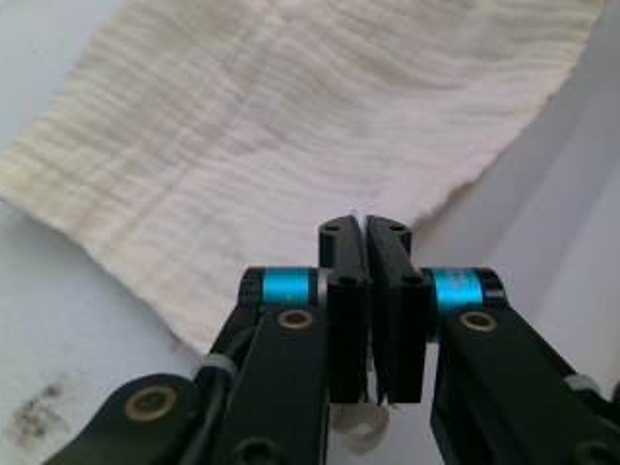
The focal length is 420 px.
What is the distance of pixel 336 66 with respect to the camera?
21.8 centimetres

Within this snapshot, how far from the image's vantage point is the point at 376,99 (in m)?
0.22

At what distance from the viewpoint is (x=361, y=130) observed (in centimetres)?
20.9

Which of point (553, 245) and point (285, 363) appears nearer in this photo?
point (285, 363)

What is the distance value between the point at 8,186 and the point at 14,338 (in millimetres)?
66

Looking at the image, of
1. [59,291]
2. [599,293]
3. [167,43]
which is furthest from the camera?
[167,43]

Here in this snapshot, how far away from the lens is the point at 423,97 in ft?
0.71

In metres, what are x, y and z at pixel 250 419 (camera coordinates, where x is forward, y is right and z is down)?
(0.052, -0.007, 0.023)

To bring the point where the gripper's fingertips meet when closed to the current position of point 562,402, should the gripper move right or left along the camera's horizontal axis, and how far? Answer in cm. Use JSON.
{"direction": "right", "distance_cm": 1.9}

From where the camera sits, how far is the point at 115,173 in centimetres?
19.5

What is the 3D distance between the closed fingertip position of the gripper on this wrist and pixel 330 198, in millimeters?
81

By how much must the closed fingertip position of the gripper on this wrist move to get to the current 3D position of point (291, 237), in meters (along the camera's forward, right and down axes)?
(0.070, -0.021, -0.004)

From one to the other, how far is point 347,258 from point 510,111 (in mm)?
160

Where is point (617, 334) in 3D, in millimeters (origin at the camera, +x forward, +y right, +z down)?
(154, 115, 38)

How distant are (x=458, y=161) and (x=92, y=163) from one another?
168 mm

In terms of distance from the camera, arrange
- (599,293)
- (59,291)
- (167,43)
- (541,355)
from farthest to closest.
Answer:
1. (167,43)
2. (59,291)
3. (599,293)
4. (541,355)

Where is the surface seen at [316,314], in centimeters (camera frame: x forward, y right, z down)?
(7.3, 0.1, 1.4)

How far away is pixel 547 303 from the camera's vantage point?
16.3cm

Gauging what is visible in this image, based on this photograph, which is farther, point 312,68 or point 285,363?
point 312,68

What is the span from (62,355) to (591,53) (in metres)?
0.32

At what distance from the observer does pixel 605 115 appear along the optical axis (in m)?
0.22

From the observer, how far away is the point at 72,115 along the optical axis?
0.20m

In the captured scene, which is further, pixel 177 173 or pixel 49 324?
pixel 177 173

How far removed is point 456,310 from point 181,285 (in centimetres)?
12.7

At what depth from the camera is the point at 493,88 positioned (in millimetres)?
212

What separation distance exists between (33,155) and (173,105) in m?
0.07

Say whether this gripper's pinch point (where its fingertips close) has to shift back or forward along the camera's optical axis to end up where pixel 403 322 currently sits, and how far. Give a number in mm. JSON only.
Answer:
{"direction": "back", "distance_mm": 34}
